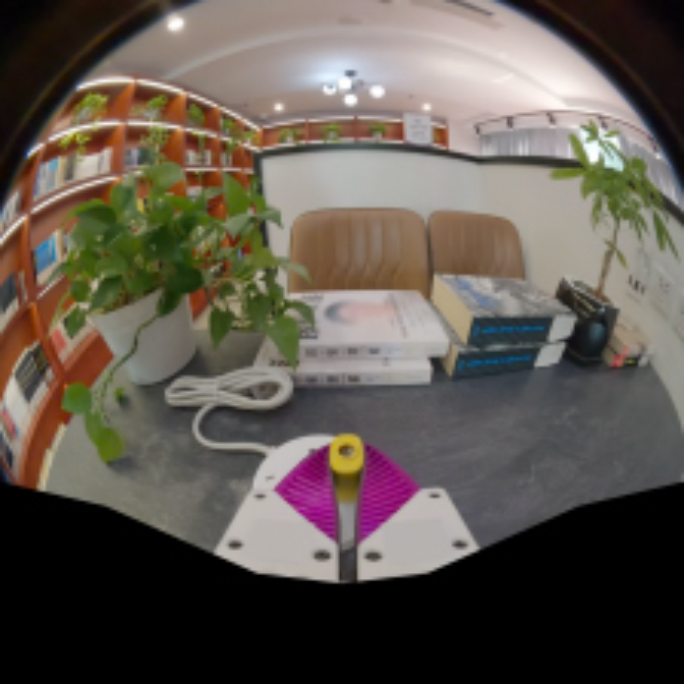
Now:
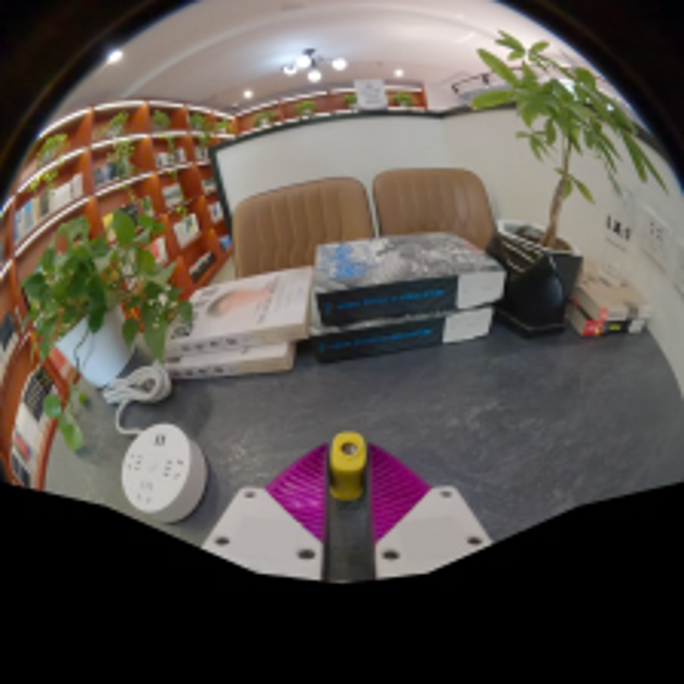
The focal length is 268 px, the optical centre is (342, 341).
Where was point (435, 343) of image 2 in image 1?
[529, 367]
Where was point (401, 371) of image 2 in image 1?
[514, 387]
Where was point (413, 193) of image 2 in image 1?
[461, 235]
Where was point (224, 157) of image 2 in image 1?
[268, 166]
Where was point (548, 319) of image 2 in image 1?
[593, 353]
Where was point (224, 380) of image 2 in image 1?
[357, 389]
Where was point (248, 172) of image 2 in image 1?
[291, 186]
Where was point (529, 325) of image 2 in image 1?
[583, 357]
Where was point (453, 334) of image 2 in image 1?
[541, 361]
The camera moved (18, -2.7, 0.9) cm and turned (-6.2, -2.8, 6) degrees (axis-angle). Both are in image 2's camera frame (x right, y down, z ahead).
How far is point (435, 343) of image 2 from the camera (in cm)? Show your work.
Match in image 1: (529, 367)
Lens distortion: too large to triangulate
Estimated depth: about 29.5 cm
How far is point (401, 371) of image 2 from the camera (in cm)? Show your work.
Match in image 1: (514, 387)
Lens distortion: too large to triangulate
Estimated depth: about 27.5 cm
